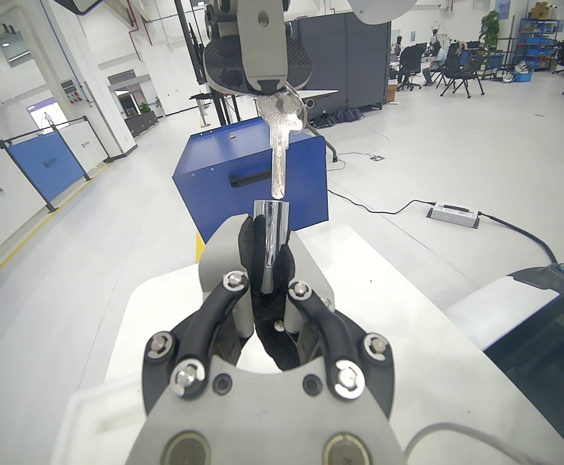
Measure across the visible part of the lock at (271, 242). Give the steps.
True span ≈ 5.1 cm
Edge pixels: (271, 200), (271, 291)
Span in pixels = 291 − 200 = 91 px
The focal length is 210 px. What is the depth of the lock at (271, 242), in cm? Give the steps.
Depth = focal length × true span ÷ span in pixels = 210 × 5.1 ÷ 91 = 11.8 cm
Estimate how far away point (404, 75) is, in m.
4.929
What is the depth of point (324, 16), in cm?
309.0
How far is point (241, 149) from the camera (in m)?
0.613
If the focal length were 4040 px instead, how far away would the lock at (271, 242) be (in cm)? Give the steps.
Depth = focal length × true span ÷ span in pixels = 4040 × 5.1 ÷ 91 = 226.4 cm
